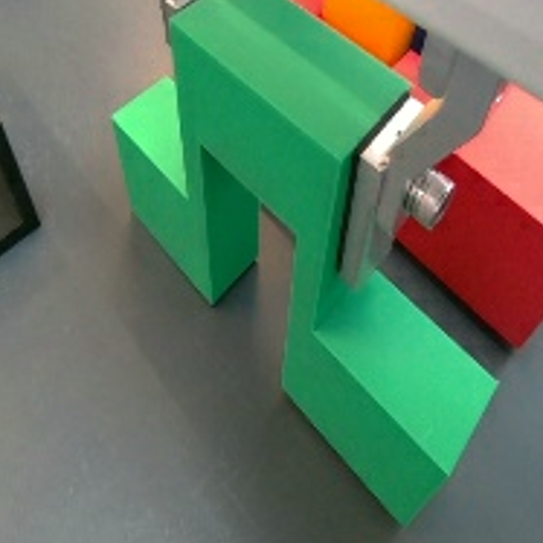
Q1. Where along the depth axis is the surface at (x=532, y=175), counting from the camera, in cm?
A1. ~17.5 cm

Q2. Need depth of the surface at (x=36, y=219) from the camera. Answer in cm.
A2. ~21.0 cm

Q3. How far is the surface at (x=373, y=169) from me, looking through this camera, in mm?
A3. ~107 mm

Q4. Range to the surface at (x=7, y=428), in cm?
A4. ~17.2 cm

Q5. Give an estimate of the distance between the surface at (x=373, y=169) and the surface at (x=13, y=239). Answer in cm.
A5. ~17.5 cm

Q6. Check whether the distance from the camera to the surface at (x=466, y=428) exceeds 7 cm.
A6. Yes

